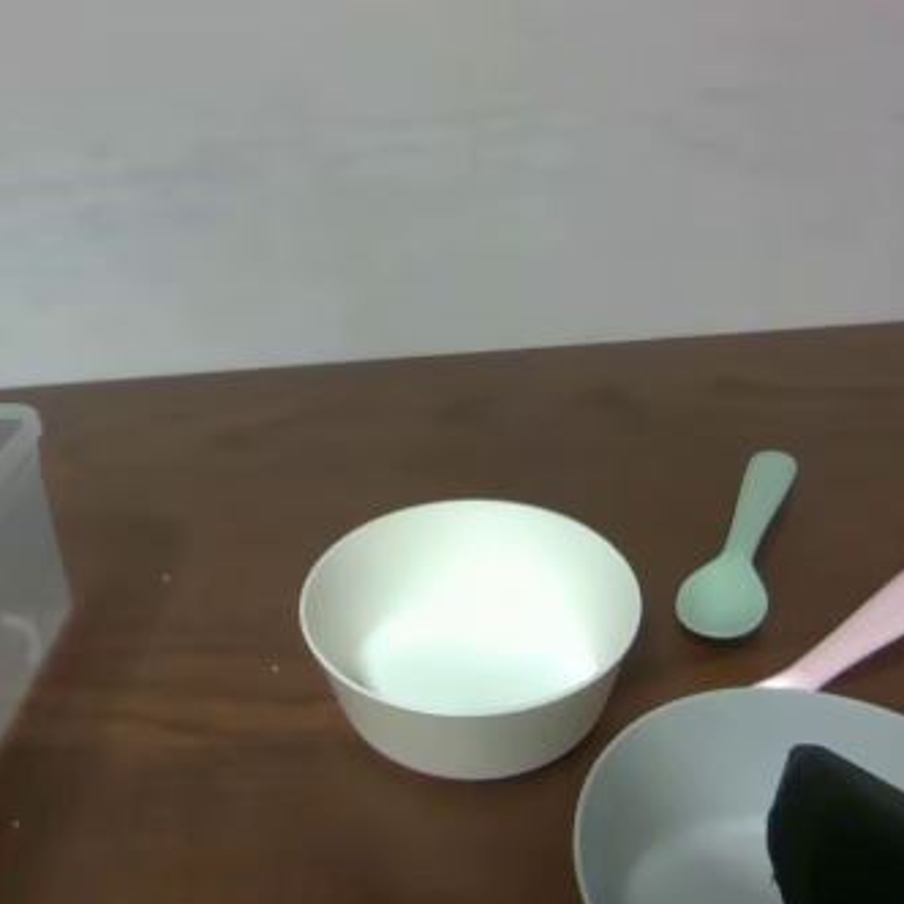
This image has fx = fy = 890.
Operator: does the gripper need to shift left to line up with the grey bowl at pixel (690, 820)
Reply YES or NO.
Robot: NO
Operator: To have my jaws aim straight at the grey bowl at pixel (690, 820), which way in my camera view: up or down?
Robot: Down
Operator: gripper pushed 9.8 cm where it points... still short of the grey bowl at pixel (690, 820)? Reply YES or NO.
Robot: YES
